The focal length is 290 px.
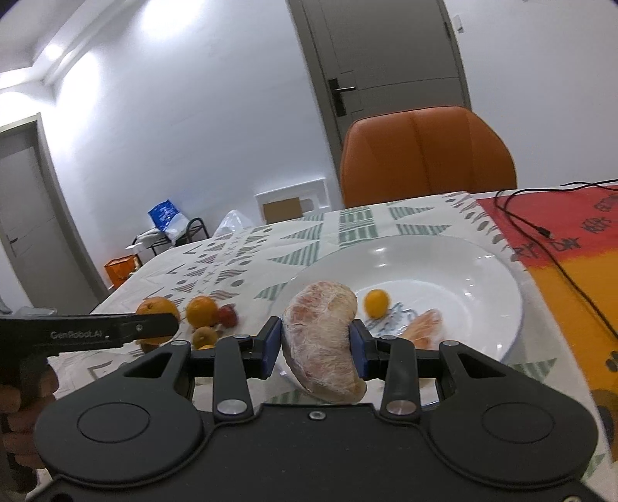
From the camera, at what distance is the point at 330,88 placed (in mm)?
1474

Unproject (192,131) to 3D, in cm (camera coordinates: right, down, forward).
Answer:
(-83.6, -83.3, 168.4)

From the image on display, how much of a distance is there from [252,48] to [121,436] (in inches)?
75.00

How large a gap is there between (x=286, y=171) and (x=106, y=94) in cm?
168.8

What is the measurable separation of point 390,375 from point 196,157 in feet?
6.653

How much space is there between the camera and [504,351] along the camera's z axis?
0.142 metres

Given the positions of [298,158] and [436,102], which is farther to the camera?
[298,158]

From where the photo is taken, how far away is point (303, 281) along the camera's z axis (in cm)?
28.8

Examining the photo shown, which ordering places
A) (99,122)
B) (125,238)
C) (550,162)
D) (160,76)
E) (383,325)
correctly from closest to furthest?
(383,325) < (550,162) < (160,76) < (99,122) < (125,238)

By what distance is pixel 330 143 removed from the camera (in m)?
1.633

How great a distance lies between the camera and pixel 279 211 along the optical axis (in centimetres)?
182.7

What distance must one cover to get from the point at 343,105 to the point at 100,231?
7.932ft

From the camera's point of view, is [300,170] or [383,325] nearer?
[383,325]

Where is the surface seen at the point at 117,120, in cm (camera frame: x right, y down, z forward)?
(-156.5, -105.4, 166.9)

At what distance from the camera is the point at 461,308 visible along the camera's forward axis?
0.224 meters

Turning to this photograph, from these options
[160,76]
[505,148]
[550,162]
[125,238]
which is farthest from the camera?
[125,238]

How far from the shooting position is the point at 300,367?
111 mm

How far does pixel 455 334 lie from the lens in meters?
0.203

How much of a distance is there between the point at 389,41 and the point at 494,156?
1169 mm

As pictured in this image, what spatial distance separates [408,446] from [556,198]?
21.17 inches

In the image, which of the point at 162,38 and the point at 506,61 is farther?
the point at 162,38

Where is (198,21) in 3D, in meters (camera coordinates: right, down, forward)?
(-0.779, -1.534, 1.301)

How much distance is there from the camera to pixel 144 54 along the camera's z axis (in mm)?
1413
